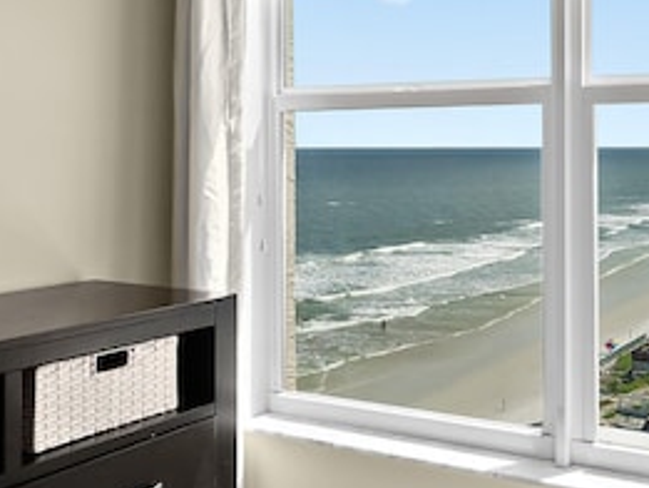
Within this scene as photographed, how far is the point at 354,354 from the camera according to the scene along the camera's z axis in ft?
8.79

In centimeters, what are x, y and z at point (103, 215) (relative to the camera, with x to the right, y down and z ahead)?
(-57, -8, 257)

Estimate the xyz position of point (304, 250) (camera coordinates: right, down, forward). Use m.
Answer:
(-0.05, 0.01, 2.76)

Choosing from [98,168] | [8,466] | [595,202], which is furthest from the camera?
[98,168]

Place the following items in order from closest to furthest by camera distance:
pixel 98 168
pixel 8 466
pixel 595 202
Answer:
pixel 8 466 → pixel 595 202 → pixel 98 168

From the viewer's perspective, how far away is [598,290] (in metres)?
2.19

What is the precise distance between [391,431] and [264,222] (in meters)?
0.72

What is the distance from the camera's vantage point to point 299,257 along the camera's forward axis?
9.11 ft

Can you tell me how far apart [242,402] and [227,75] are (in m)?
0.92

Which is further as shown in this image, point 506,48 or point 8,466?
point 506,48

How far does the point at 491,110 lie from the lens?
2.34 metres

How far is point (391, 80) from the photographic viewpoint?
8.23 ft

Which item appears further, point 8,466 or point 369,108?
point 369,108

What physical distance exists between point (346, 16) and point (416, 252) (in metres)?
0.70

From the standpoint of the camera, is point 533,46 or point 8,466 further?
point 533,46

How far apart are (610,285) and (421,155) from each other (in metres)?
0.63

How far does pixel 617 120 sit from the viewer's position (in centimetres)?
212

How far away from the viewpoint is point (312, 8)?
2672mm

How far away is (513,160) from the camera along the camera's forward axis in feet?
7.59

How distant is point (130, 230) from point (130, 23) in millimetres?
564

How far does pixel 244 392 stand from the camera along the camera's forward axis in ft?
8.98

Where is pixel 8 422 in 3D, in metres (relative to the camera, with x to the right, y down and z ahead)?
(-0.54, 0.30, 1.77)

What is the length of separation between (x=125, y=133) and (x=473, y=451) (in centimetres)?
126
